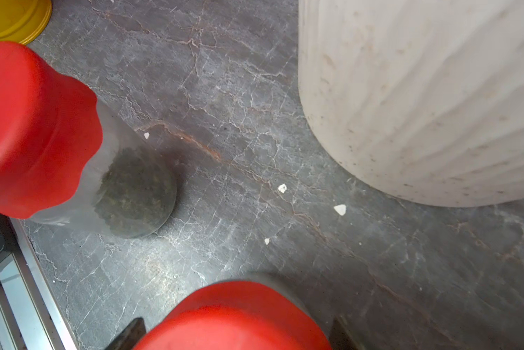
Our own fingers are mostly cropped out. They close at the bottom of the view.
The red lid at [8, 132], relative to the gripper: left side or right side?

Left

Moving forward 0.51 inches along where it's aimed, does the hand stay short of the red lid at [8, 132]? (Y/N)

Y

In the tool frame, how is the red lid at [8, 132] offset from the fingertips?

Left 3.3 inches, then up 2.7 inches, then forward 0.9 inches

